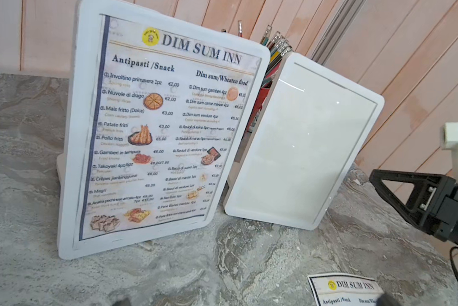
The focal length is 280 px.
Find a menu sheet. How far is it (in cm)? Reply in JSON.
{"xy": [174, 84], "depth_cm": 23.8}
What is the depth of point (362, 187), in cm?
64.6
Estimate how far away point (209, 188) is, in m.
0.32
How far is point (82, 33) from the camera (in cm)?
17.8
